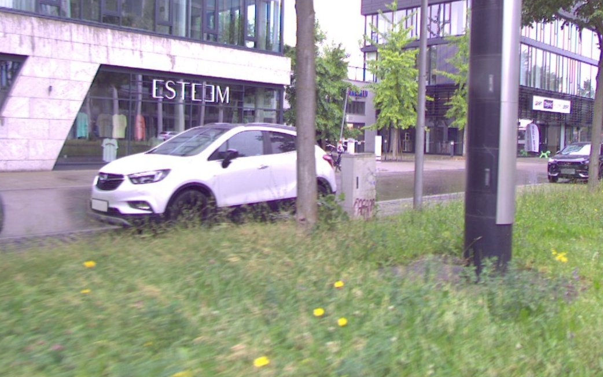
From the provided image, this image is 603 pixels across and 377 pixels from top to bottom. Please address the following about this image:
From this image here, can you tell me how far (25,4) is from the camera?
17149 millimetres

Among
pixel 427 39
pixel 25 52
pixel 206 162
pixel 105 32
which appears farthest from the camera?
pixel 105 32

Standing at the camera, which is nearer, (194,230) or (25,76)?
(194,230)

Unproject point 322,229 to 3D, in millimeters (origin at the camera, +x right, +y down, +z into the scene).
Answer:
(244, 468, 6989)

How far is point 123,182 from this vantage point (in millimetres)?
7681

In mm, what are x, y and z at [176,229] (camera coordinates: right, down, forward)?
(-1367, 424, 6316)

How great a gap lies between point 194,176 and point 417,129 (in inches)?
167

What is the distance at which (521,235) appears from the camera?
7466 mm

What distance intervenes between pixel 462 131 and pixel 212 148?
122ft

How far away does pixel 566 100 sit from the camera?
145ft

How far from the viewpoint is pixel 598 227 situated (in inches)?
330

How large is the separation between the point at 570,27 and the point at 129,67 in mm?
13654

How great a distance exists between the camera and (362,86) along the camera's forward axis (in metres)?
41.6

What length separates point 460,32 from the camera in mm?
40542

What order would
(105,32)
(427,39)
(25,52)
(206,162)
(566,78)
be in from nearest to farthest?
(206,162), (427,39), (25,52), (105,32), (566,78)

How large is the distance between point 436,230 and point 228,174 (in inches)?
120

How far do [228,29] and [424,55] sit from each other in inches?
1223

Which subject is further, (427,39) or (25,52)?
(25,52)

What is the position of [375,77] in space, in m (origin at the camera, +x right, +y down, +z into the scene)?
(6.01, -8.69, 46.24)

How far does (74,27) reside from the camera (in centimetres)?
1775

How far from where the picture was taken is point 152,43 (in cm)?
1970

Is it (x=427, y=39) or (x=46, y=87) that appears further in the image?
(x=46, y=87)

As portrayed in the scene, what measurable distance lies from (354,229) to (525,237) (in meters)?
2.22
